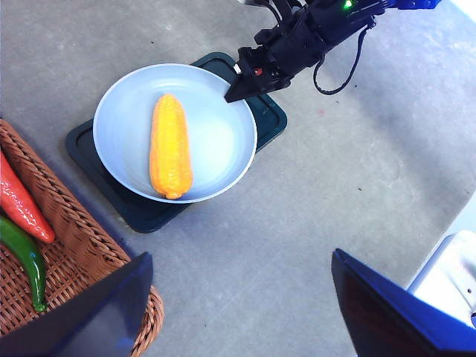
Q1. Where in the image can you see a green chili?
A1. (x=26, y=260)

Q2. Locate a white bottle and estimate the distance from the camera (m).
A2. No white bottle in view, so I can't say.

